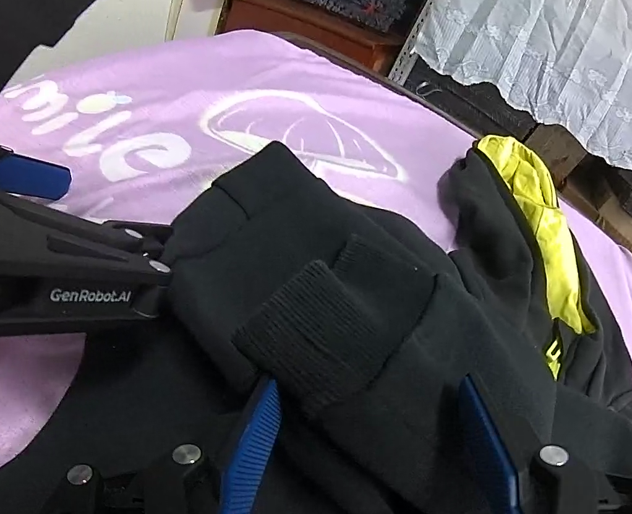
The distance from the camera to the spot at (x=509, y=387) is 115 millimetres.
In the real scene, the spot at (x=392, y=10) and the spot at (x=300, y=315) are separated by 1187 millimetres, point to point.
The range from the camera to the spot at (x=543, y=28) is 656 millimetres.
Straight-line distance, the spot at (x=451, y=399) to the spot at (x=543, y=28): 934 millimetres.
Between the spot at (x=392, y=10) and the spot at (x=121, y=110), the nearer to the camera turns out to be the spot at (x=121, y=110).
In camera coordinates, the spot at (x=451, y=399) has a depth of 107 millimetres.
The photo places the spot at (x=451, y=229) at a depth of 260 millimetres.
